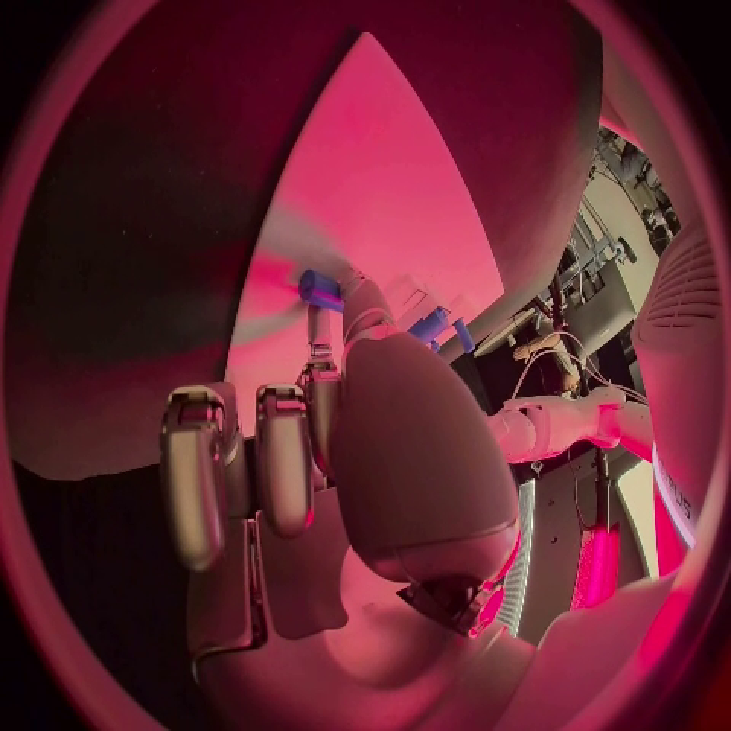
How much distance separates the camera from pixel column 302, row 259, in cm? 9.9cm.
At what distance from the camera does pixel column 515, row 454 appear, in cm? 31.5cm.
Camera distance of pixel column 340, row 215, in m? 0.087m.
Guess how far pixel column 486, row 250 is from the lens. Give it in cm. 16.7cm.
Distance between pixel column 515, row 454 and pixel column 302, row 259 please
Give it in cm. 43.5cm.
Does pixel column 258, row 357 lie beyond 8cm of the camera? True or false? True.
